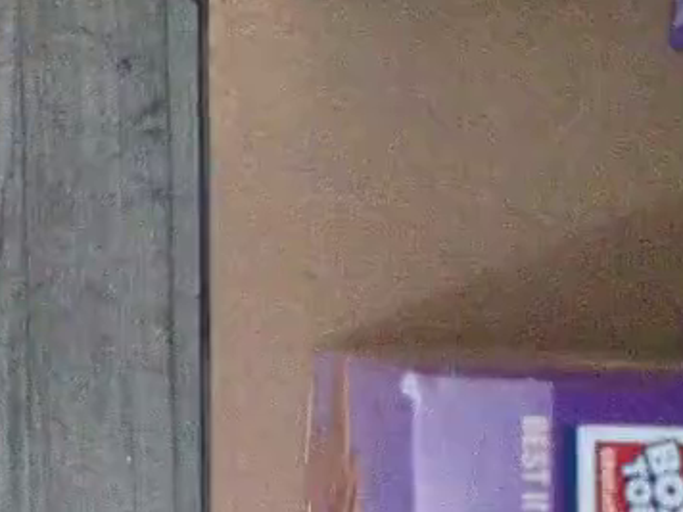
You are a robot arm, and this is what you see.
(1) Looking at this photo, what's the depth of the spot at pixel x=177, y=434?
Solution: 37.6 cm
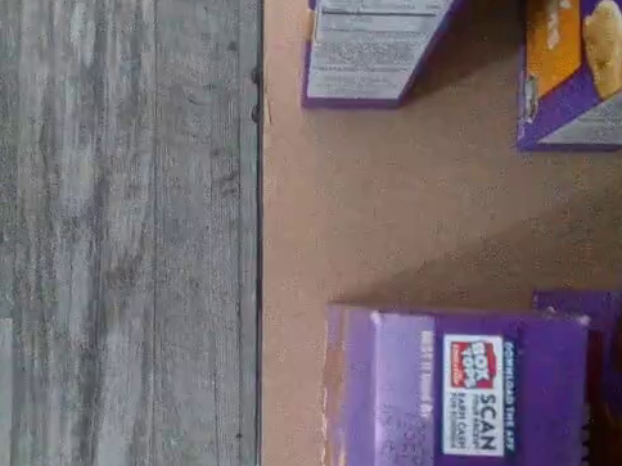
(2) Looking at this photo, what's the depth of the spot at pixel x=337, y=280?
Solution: 36.6 cm
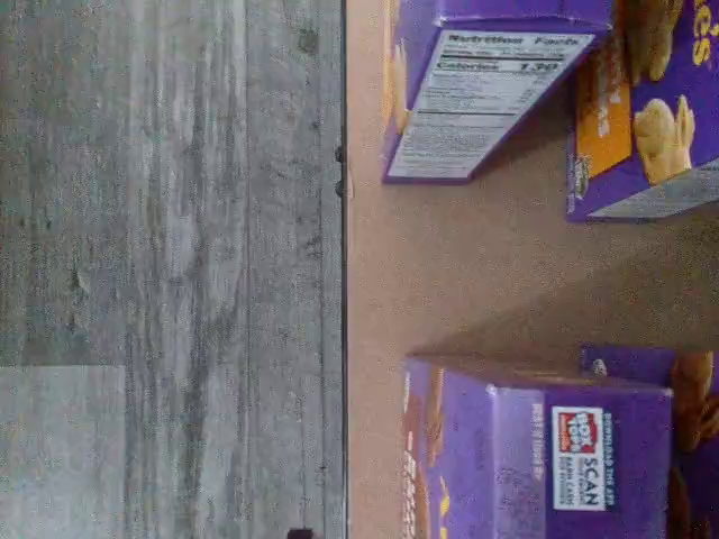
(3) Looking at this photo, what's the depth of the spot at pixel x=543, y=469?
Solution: 16.7 cm
